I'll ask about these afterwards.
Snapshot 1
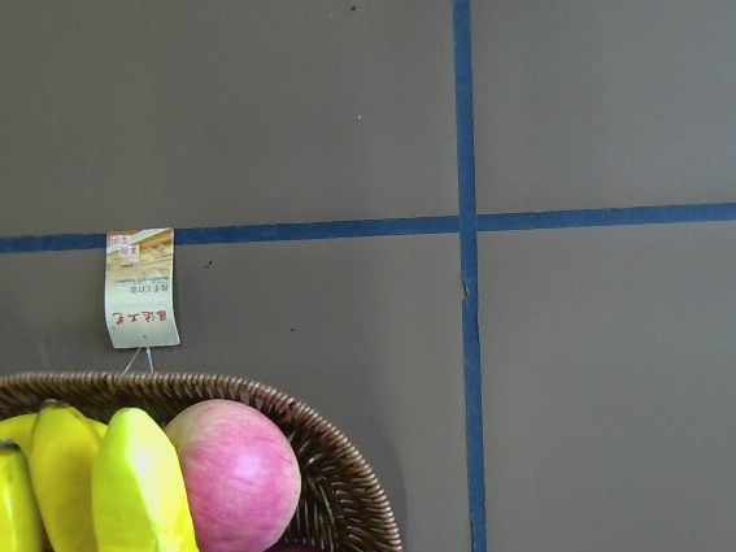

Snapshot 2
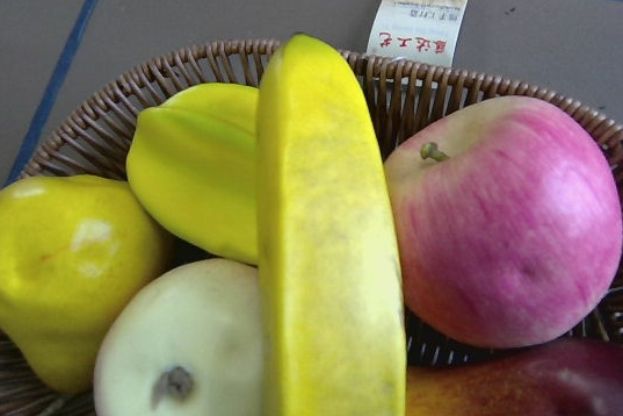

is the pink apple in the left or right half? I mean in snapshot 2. right
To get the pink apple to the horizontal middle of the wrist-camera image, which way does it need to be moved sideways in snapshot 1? right
